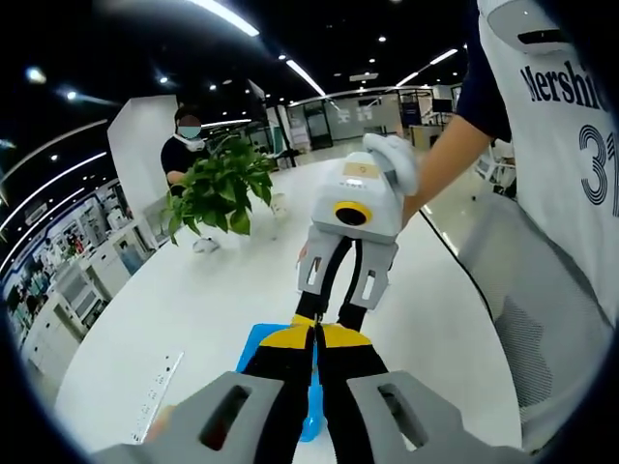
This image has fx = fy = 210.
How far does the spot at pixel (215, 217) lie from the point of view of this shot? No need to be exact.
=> 48 cm
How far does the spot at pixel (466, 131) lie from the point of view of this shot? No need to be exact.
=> 19 cm
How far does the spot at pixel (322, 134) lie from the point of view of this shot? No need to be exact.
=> 573 cm
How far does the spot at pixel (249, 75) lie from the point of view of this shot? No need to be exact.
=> 320 cm
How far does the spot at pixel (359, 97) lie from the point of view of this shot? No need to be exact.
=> 498 cm
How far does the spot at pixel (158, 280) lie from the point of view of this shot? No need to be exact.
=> 57 cm
